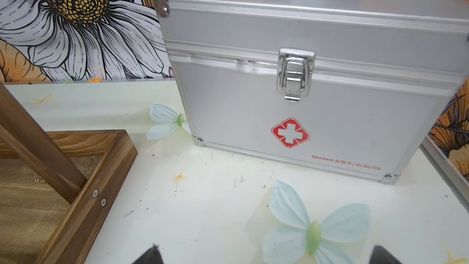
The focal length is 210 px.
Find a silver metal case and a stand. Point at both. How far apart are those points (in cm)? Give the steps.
Silver metal case: at (311, 69), depth: about 17.6 cm
Stand: at (77, 215), depth: about 17.9 cm
Gap in the image plane: about 23.0 cm
Depth gap = 17.9 - 17.6 = 0.3 cm
Straight-line distance = sqrt(gap in the image plane^2 + depth gap^2) = sqrt(23.0^2 + 0.3^2) = 23.0 cm
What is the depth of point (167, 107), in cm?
34.7
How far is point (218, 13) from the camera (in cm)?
16.9
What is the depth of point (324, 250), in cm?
19.4
